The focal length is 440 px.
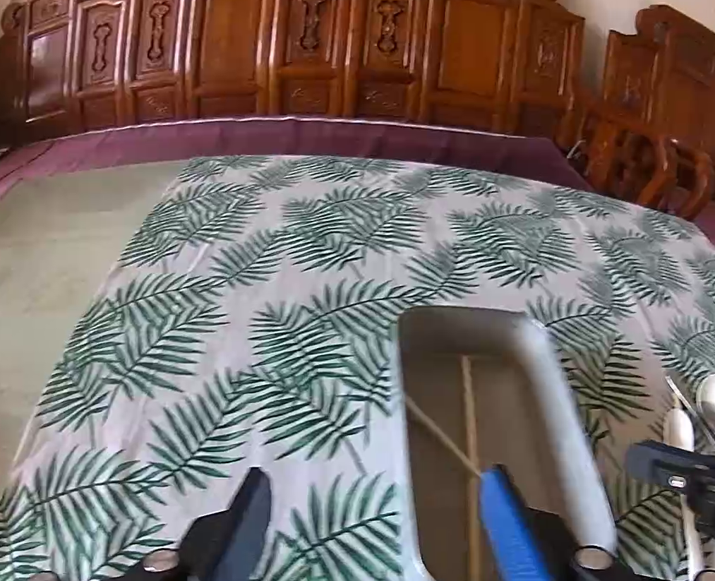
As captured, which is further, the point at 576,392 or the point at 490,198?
the point at 490,198

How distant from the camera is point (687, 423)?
289mm

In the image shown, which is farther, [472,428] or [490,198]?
[490,198]

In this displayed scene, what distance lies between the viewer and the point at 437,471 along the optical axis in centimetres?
27.4

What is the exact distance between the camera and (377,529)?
0.241m

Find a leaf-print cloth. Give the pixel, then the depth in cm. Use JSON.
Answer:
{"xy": [274, 323], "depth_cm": 37.8}

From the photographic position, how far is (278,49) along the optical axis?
113.7 centimetres

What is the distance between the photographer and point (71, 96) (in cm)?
115.7

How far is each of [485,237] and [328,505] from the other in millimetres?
378

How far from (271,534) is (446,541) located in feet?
0.364

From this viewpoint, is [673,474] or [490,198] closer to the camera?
[673,474]

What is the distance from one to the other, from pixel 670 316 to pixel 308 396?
44.6cm

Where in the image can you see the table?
(5, 281)

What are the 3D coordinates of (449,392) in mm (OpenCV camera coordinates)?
(72, 78, 326)

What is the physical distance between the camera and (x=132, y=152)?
990 mm

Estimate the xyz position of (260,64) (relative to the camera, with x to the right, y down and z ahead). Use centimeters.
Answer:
(-28.9, -68.6, 115.6)

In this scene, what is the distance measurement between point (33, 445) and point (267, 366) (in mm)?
212

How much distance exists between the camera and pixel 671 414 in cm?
29.9

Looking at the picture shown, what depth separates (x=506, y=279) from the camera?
454 millimetres

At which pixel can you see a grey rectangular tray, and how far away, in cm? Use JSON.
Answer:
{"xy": [556, 394], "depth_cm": 28.3}
